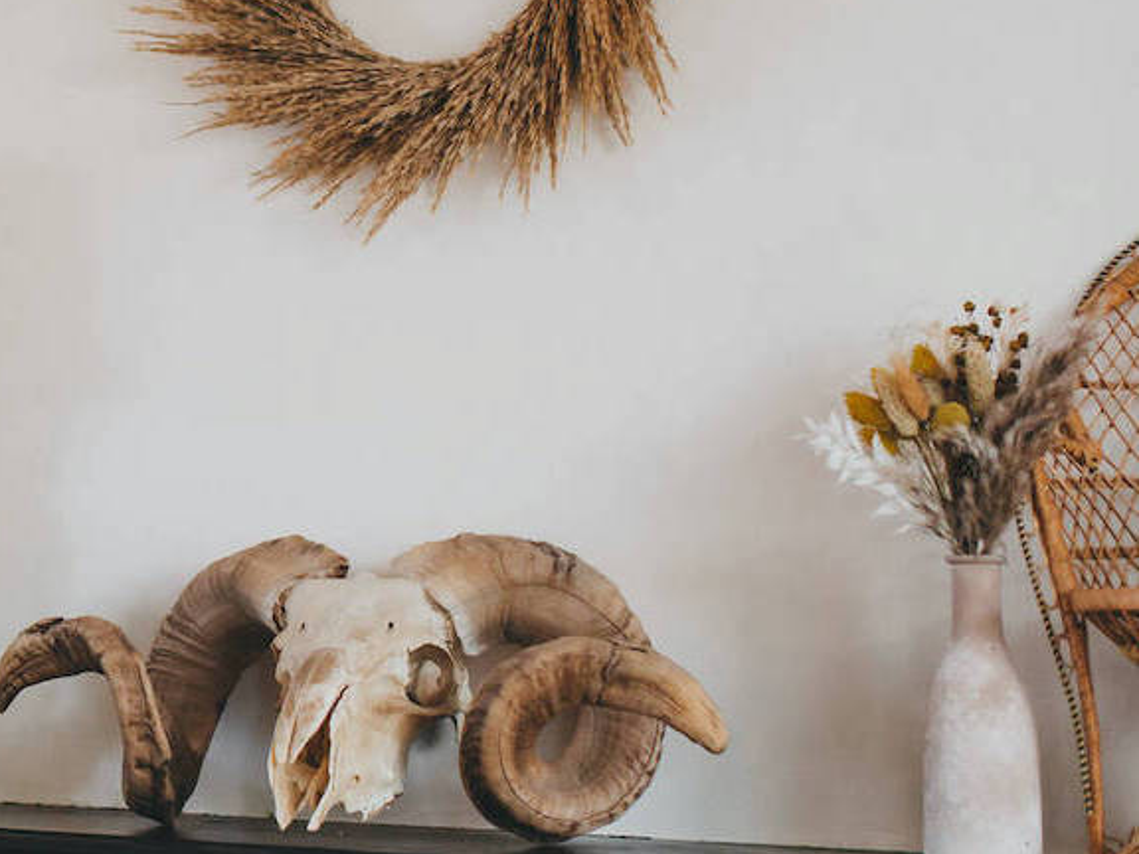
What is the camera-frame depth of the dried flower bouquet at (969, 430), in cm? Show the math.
Edge pixels: (1083, 319), (949, 552)
Physical size across the line of sight ≈ 22.4 cm
Size in the image = √((1083 - 949)² + (552 - 319)²) = 269 px
Focal length ≈ 2010 px
Depth = focal length · physical size / size in the image = 2010 · 22.4 / 269 = 167.4 cm
